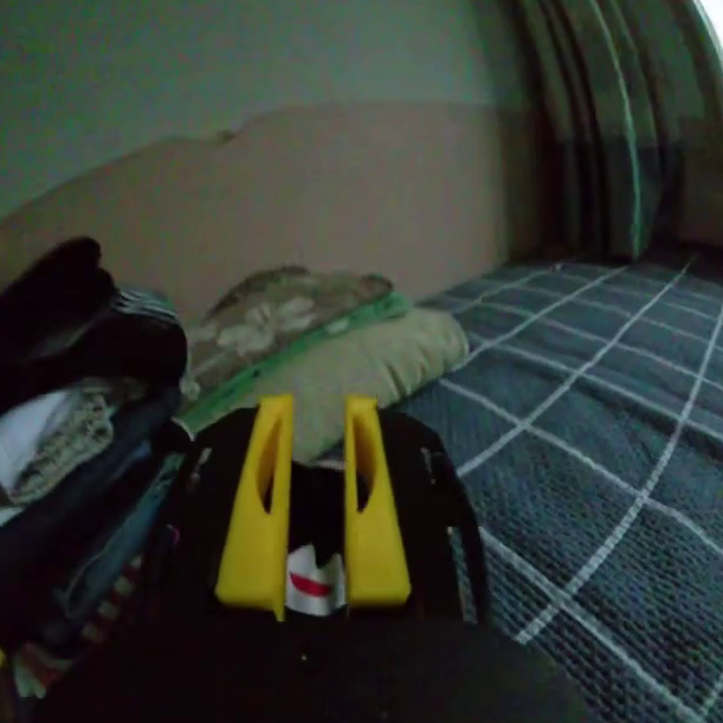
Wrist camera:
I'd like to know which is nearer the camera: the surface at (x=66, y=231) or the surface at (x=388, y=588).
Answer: surface at (x=388, y=588)
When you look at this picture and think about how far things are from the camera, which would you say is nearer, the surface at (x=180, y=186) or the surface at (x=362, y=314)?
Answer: surface at (x=362, y=314)
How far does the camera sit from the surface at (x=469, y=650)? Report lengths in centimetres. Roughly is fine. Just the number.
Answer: 4
